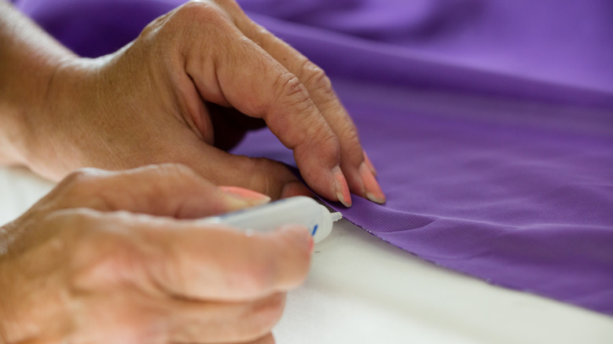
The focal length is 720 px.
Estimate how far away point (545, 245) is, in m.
0.267
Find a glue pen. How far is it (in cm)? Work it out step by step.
Position in the image: (282, 216)
Edges: (202, 219), (342, 216)
Apparent size = sqrt((342 - 202)^2 + (219 - 216)^2) = 140 px
Real size ≈ 4.6 cm
Distance = focal length * real size / apparent size = 720 * 4.6 / 140 = 23.7 cm
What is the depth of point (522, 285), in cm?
25.4
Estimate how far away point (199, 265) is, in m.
0.202
